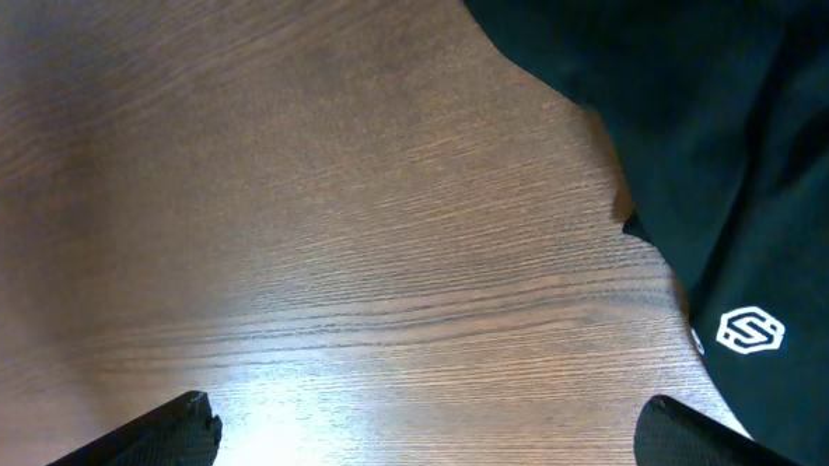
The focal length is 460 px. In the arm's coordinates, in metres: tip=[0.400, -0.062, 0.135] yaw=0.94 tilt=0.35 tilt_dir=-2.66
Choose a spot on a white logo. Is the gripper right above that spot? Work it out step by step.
White logo: at (752, 329)
Going straight down, the gripper lands at: (517, 245)
Error right in the picture ≈ 0.099 m
Error up in the picture ≈ -0.020 m
Picture right, in the arm's axes = (cos(yaw), sin(yaw)) = (cos(0.94), sin(0.94)) = (0.590, 0.808)
Picture up, in the arm's axes = (-sin(yaw), cos(yaw)) = (-0.808, 0.590)
Move = error right * picture right + error up * picture up = 0.099 * (0.590, 0.808) + (-0.020) * (-0.808, 0.590) = (0.075, 0.068) m
Goal = tip + move = (0.400, -0.062) + (0.075, 0.068) = (0.475, 0.006) m
Length of the move = sqrt(0.075^2 + 0.068^2) = 0.101 m
Lined up (within 0.02 m)? 0.101 >= 0.02, so no
